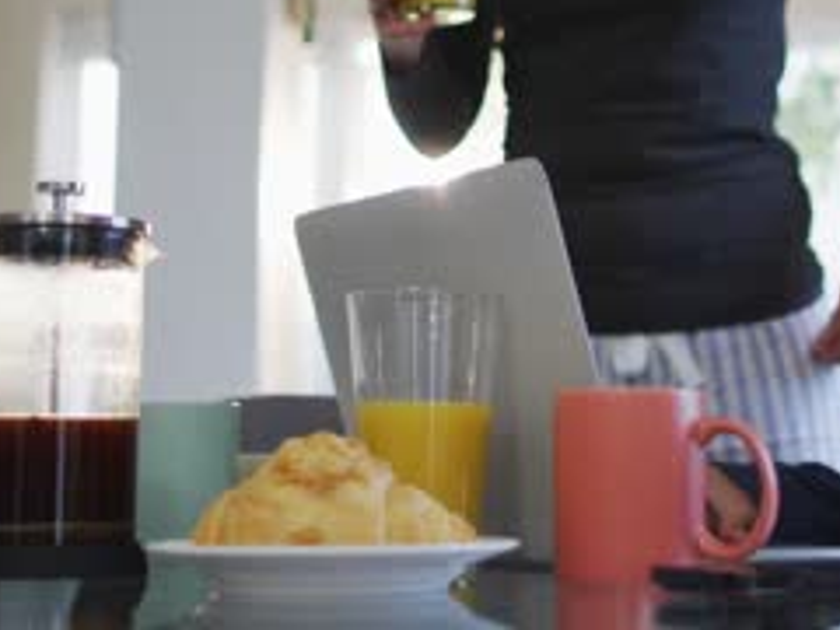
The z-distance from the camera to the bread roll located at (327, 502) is 1.50 m.
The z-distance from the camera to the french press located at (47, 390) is 1.71 m.
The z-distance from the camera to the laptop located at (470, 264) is 1.78 m.
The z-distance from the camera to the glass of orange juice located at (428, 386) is 1.71 m.
